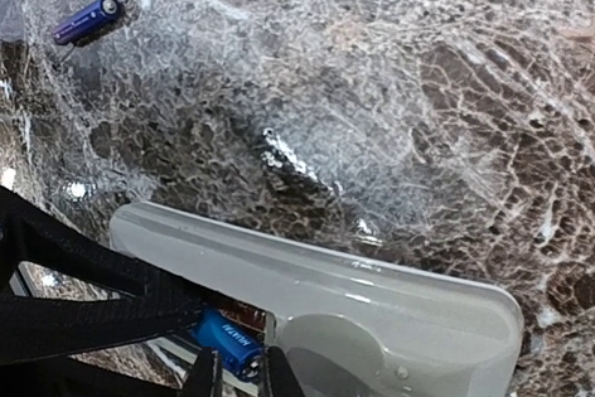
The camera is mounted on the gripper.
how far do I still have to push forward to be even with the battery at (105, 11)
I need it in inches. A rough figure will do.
About 4 in along the axis.
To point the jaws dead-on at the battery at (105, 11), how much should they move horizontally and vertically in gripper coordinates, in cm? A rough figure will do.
The gripper should go 5 cm left and 7 cm up.
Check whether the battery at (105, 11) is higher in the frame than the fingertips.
Yes.
